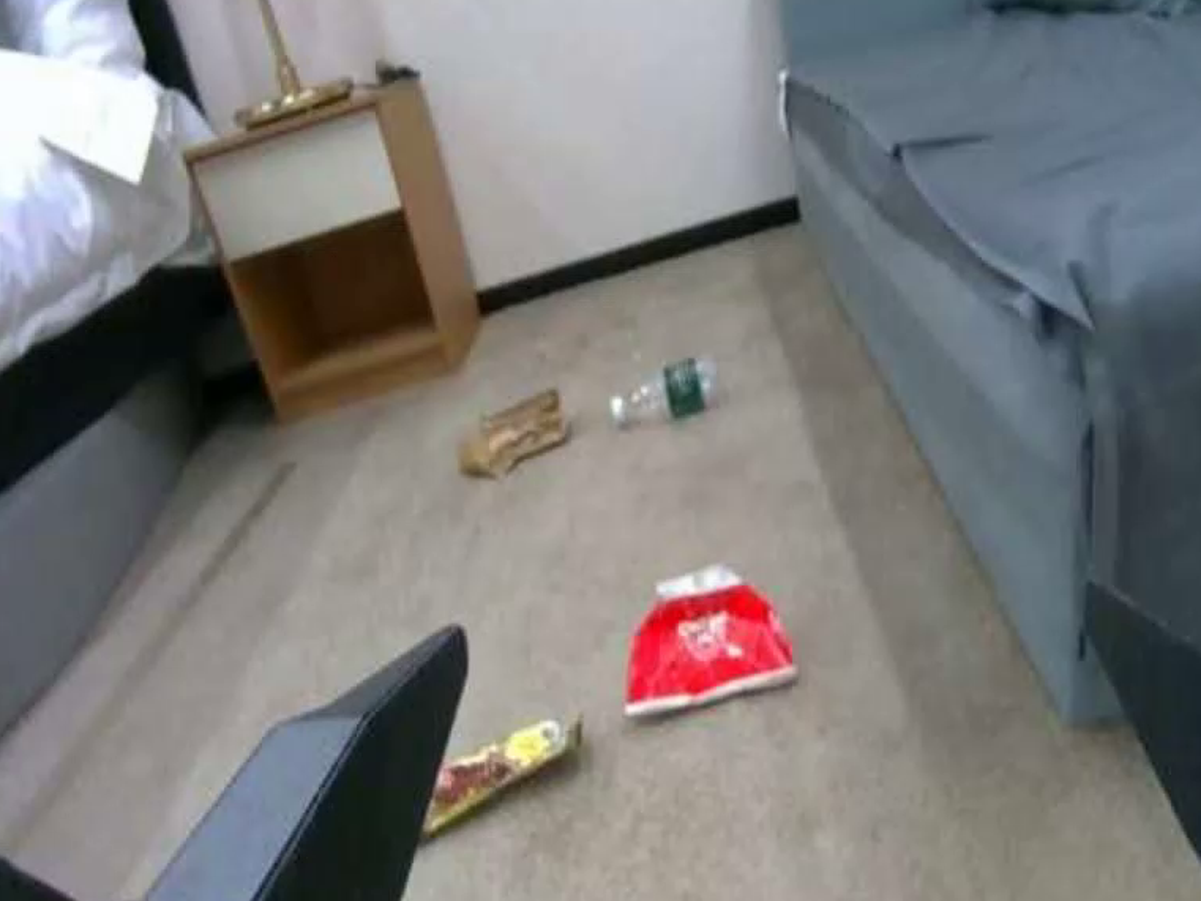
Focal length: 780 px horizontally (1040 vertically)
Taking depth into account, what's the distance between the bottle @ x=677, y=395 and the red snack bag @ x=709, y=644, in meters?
~0.541 meters
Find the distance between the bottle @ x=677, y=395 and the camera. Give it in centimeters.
~124.0 centimeters
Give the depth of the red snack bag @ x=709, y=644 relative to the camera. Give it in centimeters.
~76.4 centimeters
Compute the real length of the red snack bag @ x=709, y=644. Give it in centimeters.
~14.9 centimeters
